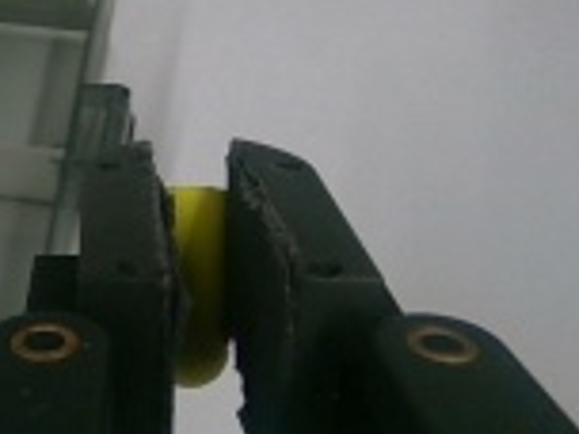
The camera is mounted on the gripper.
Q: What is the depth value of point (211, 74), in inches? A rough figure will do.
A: ~9 inches
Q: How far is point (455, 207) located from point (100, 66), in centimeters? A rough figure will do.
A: ~10 centimeters
